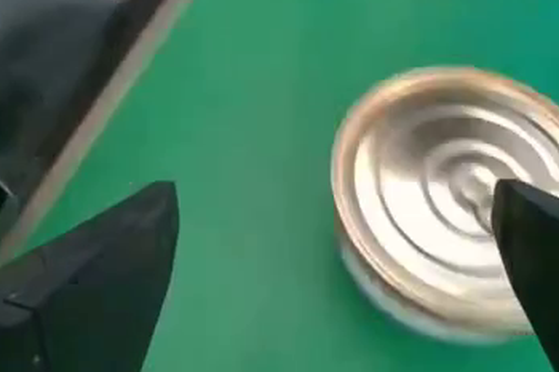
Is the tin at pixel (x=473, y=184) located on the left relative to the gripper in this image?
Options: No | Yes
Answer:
No
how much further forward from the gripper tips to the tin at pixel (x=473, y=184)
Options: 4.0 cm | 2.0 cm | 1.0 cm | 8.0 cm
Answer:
4.0 cm
